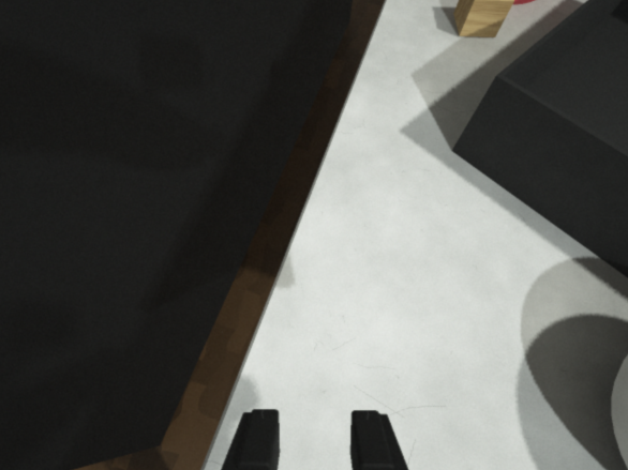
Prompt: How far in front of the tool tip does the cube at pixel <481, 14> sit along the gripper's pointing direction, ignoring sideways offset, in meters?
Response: 0.240 meters

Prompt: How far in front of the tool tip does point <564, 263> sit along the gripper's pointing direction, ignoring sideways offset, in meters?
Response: 0.123 meters

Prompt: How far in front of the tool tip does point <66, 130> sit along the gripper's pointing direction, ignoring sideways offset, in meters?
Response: 0.259 meters

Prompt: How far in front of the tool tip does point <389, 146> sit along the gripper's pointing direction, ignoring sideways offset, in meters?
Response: 0.176 meters

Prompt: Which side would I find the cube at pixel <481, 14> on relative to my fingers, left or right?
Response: Right

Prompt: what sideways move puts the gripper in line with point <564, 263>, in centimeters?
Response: 16.1 centimeters to the right

